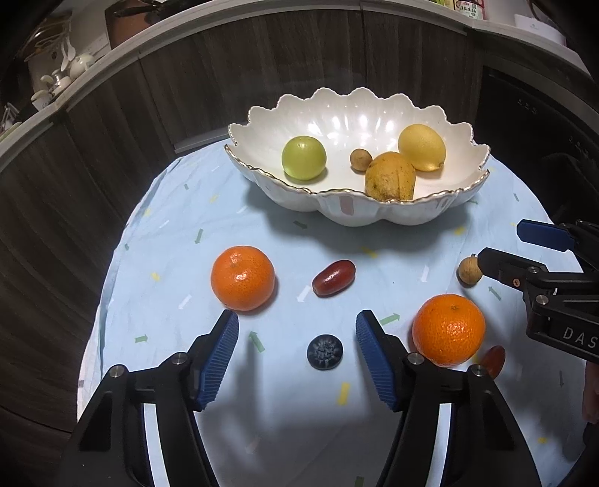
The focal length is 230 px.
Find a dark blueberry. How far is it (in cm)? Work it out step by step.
Position in the image: (325, 353)
Endpoints: (306, 352), (343, 352)
Apparent span = 343 - 306 = 37 px
Actual span: about 2.1 cm
Distance = focal length * actual span / apparent span = 230 * 2.1 / 37 = 13.1 cm
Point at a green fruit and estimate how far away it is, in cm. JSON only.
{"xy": [304, 157], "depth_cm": 21.3}
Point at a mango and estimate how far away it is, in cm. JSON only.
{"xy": [391, 176], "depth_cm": 18.1}
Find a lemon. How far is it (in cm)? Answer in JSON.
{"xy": [421, 147], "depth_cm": 20.1}
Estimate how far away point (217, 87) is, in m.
0.459
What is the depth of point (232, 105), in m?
0.510
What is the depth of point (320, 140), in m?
0.294
